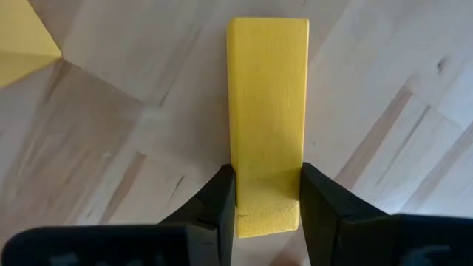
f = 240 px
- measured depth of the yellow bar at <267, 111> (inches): 3.6
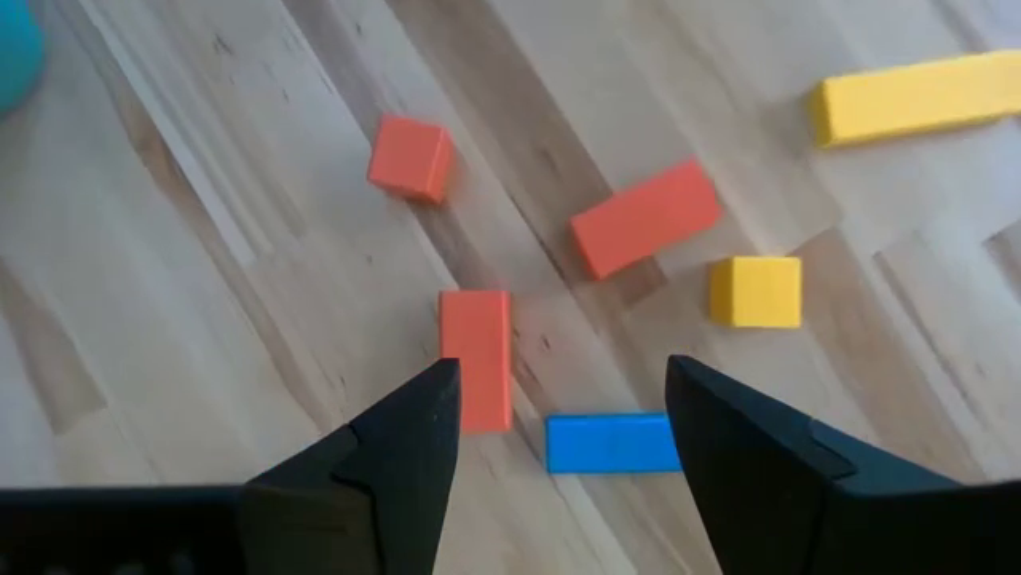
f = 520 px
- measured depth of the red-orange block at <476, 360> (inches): 8.8
